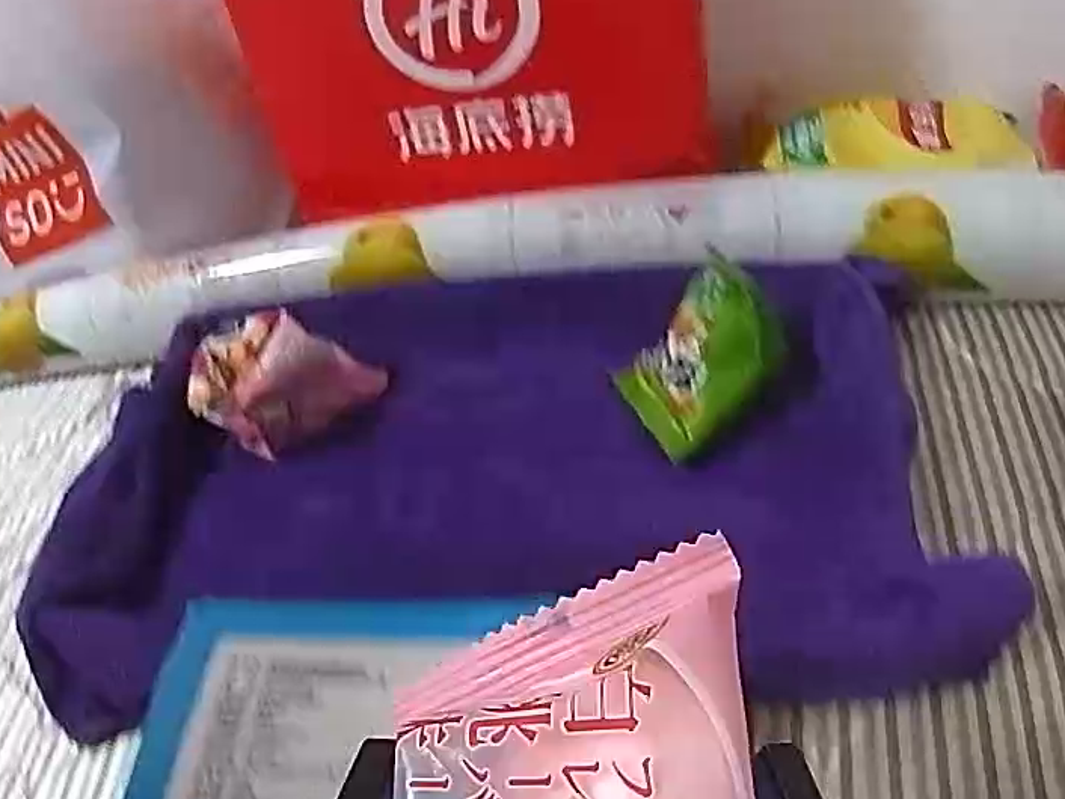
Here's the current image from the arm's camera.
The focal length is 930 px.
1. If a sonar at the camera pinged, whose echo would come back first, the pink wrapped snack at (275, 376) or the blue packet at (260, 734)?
the blue packet
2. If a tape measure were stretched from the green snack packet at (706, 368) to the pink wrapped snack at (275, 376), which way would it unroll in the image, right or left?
left
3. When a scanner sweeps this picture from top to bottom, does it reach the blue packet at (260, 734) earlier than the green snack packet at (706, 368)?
no
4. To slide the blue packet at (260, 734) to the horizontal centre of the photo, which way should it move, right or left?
right
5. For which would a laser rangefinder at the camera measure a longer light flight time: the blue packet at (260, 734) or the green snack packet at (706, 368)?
the green snack packet
